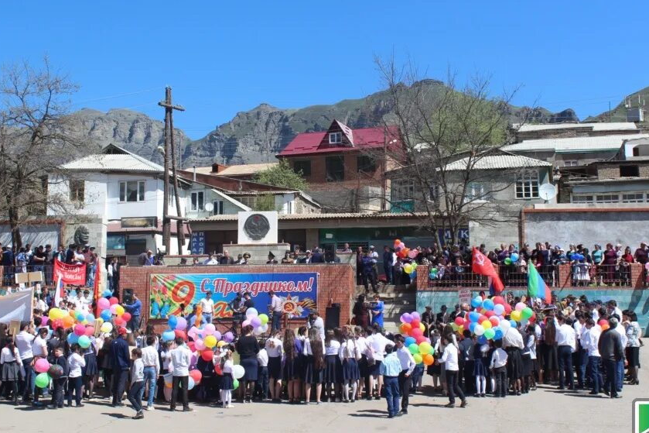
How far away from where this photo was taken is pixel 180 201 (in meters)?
45.1

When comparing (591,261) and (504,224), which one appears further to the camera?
(504,224)

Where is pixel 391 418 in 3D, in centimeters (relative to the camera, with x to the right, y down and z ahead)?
(121, 367, 1342)

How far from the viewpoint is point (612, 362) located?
1480cm

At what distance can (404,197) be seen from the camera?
38.1 metres

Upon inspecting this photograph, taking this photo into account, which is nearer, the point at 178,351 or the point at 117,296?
the point at 178,351

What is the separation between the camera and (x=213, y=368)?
49.0ft

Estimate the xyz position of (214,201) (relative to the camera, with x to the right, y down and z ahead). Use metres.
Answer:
(-6.68, -0.94, 44.49)

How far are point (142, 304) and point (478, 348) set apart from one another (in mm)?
12133

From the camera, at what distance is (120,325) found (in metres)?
16.6

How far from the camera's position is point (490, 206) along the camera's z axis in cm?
3193

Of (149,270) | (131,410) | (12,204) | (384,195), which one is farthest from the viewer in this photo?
(384,195)

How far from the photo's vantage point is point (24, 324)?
15282 mm

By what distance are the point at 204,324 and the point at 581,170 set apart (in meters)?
34.5

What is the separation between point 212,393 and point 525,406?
6245 millimetres

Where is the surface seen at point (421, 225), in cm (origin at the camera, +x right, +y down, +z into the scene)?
(410, 39, 3120)

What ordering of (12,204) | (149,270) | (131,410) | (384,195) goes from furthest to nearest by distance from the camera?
(384,195) > (12,204) > (149,270) > (131,410)

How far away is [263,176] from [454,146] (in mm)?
28698

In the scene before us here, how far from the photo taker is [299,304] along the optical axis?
2296cm

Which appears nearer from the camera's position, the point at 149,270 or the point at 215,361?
the point at 215,361

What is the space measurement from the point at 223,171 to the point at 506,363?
55215 millimetres

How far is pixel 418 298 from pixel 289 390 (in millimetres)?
9534

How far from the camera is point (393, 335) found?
1487cm
